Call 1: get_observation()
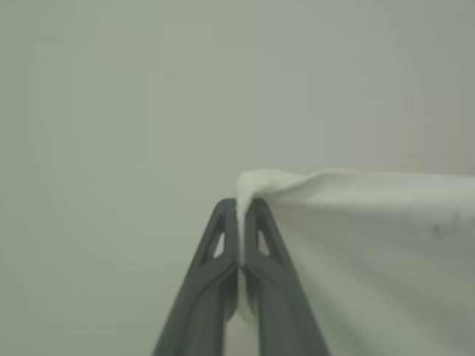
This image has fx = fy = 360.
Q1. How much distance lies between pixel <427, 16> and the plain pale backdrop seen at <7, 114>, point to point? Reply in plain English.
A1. My estimate is 355 mm.

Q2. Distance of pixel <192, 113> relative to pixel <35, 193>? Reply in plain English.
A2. They're about 143 mm apart.

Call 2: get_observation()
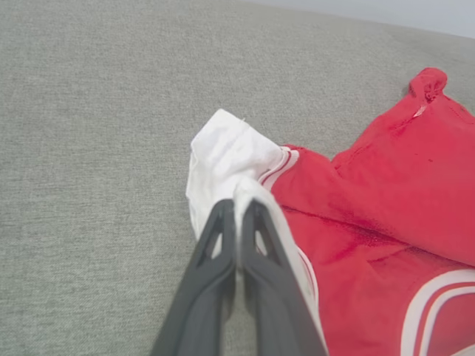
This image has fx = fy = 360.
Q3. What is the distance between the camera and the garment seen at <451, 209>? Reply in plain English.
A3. About 265 mm from the camera.

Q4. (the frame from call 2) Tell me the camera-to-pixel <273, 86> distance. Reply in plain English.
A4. I'd estimate 320 mm.

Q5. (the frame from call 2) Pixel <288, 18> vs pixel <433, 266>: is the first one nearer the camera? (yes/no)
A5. No

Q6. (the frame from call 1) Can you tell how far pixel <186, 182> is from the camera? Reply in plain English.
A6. Close to 295 mm.

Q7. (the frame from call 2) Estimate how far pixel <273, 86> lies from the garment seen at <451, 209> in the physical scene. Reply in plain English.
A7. It's about 176 mm.

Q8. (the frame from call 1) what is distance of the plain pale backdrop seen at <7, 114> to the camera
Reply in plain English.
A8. Roughly 301 mm from the viewpoint.

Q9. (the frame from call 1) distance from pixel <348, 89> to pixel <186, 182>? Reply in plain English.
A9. Approximately 151 mm.

